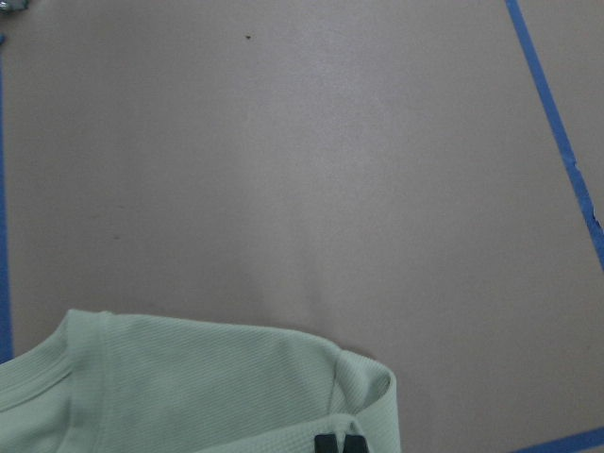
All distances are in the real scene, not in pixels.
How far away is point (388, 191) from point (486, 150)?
8.1cm

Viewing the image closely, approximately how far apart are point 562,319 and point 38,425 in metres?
0.336

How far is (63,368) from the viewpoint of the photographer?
26.6 cm

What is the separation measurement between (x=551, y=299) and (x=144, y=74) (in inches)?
12.94

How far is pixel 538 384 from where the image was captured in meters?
0.281

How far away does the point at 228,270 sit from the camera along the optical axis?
0.944 ft

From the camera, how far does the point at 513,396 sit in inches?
10.94

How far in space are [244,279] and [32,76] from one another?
21.6 centimetres

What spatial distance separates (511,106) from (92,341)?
1.102 ft

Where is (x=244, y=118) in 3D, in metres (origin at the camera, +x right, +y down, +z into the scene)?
(-0.042, -0.077, 0.316)

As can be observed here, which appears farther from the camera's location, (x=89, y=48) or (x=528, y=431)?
(x=89, y=48)

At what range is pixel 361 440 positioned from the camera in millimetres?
211

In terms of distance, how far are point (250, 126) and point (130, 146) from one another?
0.279 feet

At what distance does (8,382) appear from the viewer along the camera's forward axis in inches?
10.32

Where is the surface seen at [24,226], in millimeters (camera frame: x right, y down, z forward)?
(-184, 1, 288)

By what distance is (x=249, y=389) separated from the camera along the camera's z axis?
26.8 centimetres

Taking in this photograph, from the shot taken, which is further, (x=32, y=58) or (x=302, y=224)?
(x=32, y=58)

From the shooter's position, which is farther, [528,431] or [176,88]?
[176,88]

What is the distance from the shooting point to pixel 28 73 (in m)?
0.316

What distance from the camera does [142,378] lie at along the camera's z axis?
0.267m

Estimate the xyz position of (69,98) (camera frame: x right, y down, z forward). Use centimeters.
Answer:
(-16.8, -9.1, 31.3)
